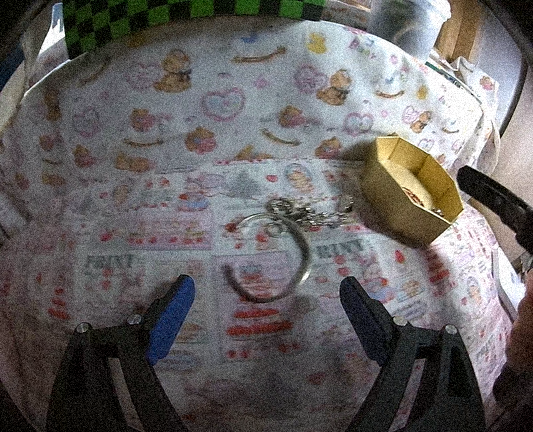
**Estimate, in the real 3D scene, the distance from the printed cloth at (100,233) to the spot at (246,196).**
About 13.4 centimeters.

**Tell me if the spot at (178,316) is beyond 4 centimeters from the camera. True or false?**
True

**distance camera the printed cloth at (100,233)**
Looks like 13.3 centimeters.

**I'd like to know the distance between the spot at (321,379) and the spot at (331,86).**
roughly 21.7 centimeters

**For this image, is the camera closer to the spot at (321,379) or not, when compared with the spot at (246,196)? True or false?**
True

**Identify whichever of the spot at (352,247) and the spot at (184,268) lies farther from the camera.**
The spot at (352,247) is the farther one.

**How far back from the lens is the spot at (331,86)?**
I'd estimate 13.8 centimeters.

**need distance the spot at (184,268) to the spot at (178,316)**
Best guess: 4.8 centimeters.

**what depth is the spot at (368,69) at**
About 12.2 centimeters from the camera.

